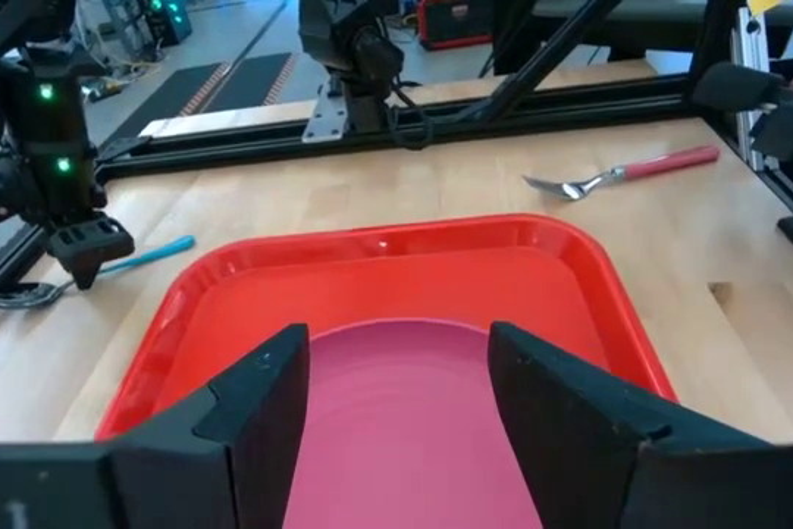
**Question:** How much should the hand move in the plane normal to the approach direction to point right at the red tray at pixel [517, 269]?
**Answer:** 11.8 cm right / 7.5 cm down

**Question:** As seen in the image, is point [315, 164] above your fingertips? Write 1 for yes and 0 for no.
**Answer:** 1

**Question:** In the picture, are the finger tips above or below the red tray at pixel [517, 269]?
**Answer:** below

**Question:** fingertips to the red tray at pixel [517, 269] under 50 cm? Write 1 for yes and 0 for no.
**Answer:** 1

